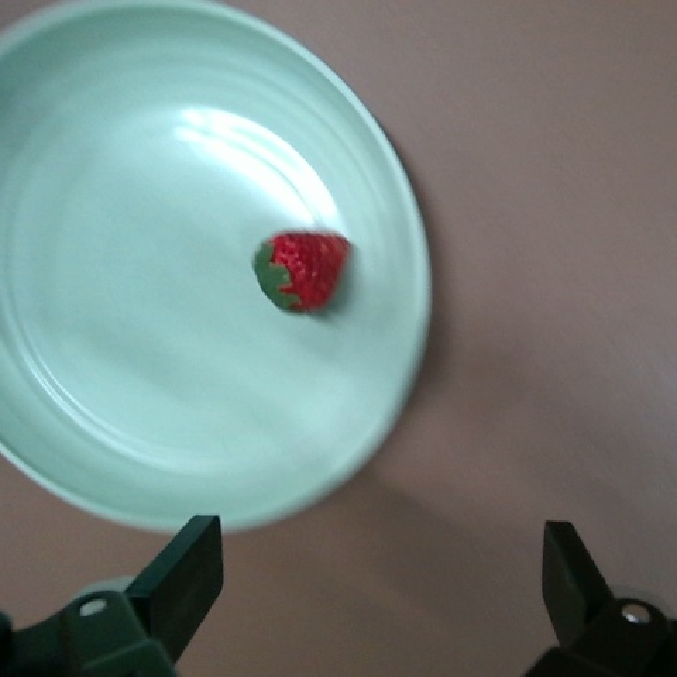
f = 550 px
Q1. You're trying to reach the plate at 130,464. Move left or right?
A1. left

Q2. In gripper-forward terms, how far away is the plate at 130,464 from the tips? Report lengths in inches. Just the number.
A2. 2.6

